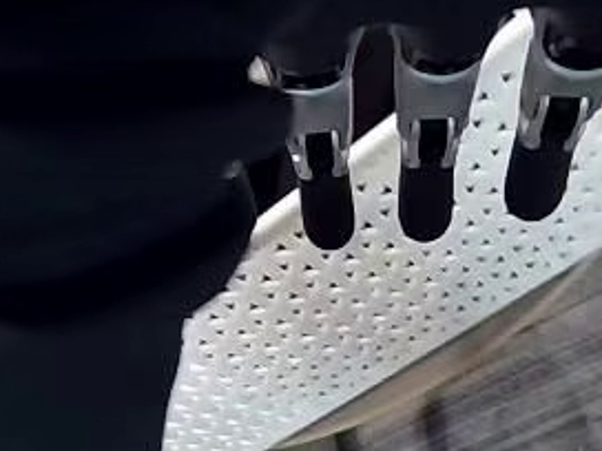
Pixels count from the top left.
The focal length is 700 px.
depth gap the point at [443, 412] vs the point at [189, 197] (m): 0.67
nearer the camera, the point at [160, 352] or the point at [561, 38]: point at [160, 352]
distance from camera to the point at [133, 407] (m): 0.07
